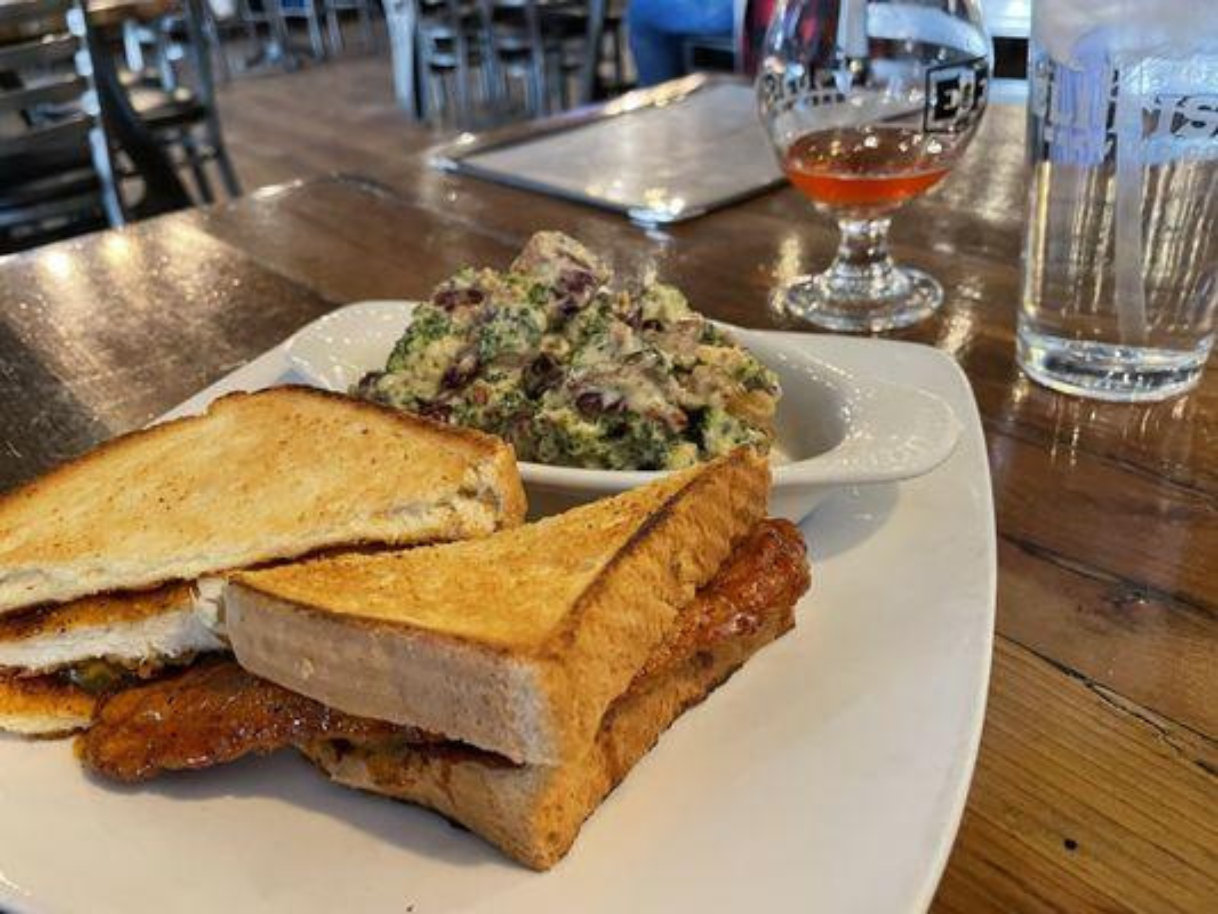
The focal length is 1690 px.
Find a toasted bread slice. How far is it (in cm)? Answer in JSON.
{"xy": [499, 613], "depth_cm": 36.7}
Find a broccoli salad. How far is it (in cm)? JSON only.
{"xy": [579, 366], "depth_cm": 45.6}
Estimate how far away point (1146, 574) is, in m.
0.43
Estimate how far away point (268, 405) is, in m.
0.48
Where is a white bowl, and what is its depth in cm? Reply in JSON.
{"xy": [807, 412], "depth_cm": 47.8}
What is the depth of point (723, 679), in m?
0.39
